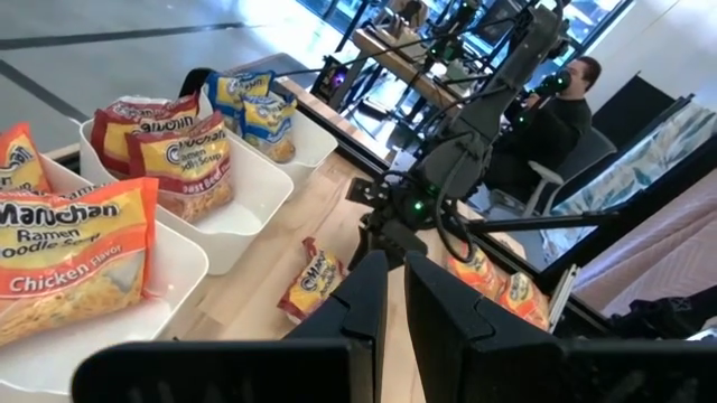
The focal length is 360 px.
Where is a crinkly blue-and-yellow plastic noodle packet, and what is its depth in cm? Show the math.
Position in the image: (264, 115)
Edges: (241, 127), (290, 129)
Apparent size = √((290 − 241)² + (129 − 127)²) = 49 px
Real size ≈ 7.8 cm
Distance = focal length × real size / apparent size = 360 × 7.8 / 49 = 57.3 cm
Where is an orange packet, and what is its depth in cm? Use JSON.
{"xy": [24, 175], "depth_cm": 27.2}
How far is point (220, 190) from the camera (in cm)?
44.0
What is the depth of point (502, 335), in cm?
5.9
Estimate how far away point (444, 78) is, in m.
2.195
